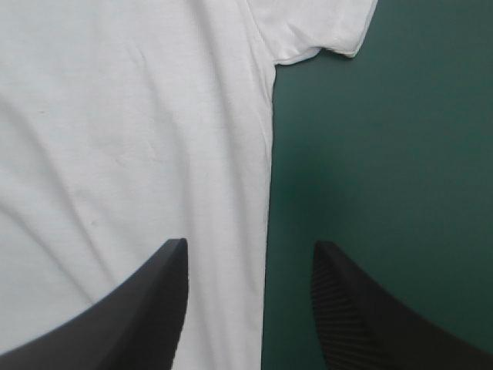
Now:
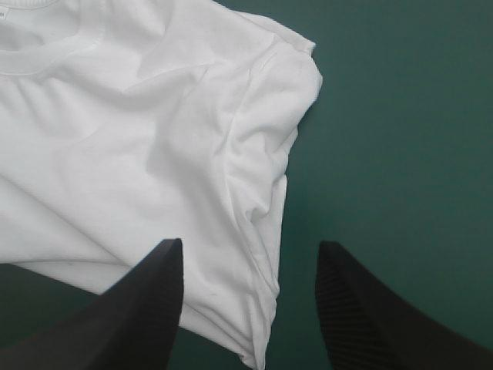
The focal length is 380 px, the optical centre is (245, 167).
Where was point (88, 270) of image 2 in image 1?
hidden
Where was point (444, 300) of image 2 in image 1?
[462, 335]
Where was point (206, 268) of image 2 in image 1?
[195, 317]
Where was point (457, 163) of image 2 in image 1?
[468, 180]
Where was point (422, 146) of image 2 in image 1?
[426, 164]
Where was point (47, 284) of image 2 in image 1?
hidden
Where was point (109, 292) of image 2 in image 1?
on the gripper
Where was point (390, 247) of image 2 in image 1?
[397, 281]
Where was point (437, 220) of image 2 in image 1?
[449, 248]
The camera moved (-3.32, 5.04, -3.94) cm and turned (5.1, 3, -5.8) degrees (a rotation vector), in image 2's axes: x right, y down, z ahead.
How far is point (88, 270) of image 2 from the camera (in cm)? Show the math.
Match in image 1: hidden, so can't triangulate
Depth by eye ~ 31.1 cm
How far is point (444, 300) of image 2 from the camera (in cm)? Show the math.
Match in image 1: (462, 335)
Lens distortion: small
Corrected for the turn = (462, 335) rotated by (-5.1, -3, 5.8) degrees = (426, 393)
Disparity in y = 393 - 300 = 93 px
Pixels from centre = 393 - 167 = 226 px
Depth = (focal length * move down - pixels from centre * move ahead) / disparity = (380 * 5.04 - 226 * (-3.94)) / 93 = (1915.2 - (-890.44)) / 93 = 2805.64 / 93 = 30.2 cm
